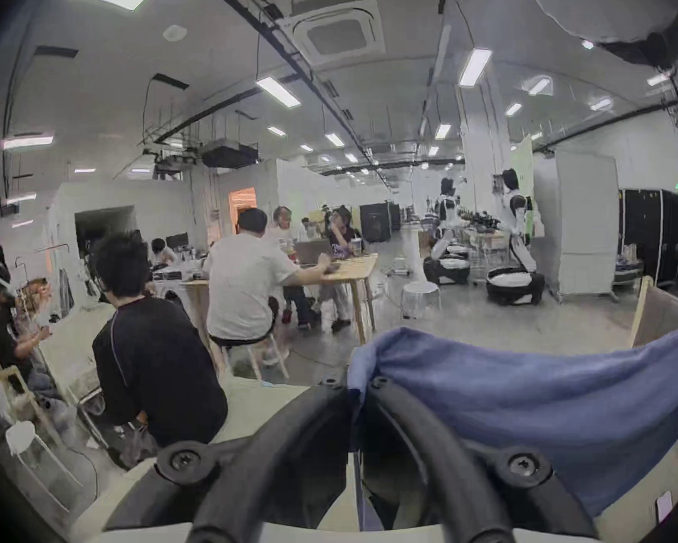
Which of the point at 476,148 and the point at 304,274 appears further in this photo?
the point at 476,148

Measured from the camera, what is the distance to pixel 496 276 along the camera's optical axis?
7.613 feet

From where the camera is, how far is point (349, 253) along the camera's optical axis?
207.4 cm

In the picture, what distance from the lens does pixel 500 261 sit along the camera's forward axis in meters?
2.934

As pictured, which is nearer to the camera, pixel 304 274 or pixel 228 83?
pixel 304 274

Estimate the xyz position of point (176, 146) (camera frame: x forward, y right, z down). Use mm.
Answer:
(4924, -4492, -3349)

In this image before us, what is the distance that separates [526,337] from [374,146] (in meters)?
7.575

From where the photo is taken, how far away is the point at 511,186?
2045 millimetres

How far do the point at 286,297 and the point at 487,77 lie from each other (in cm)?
631.2

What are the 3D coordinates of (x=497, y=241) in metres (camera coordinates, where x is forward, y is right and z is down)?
(2.869, 2.258, -0.427)

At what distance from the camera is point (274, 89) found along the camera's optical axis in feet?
9.887

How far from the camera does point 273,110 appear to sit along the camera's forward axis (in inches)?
217.33

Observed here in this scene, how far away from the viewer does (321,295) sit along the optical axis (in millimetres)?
2317

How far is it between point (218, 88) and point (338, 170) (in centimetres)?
479.1

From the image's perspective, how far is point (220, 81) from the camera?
338.3 centimetres

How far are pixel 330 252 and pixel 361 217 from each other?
5.938m

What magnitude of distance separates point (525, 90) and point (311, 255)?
6.971 metres

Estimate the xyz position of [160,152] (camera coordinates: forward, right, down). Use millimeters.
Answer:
(4694, -4874, -3154)

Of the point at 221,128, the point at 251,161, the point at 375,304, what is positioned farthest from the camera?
the point at 251,161

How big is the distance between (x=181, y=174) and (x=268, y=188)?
295.0 cm

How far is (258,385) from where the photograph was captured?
0.924m

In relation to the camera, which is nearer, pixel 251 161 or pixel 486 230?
pixel 486 230

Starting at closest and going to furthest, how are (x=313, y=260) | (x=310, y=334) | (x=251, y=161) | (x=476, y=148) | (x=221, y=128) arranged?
(x=313, y=260) < (x=310, y=334) < (x=476, y=148) < (x=221, y=128) < (x=251, y=161)
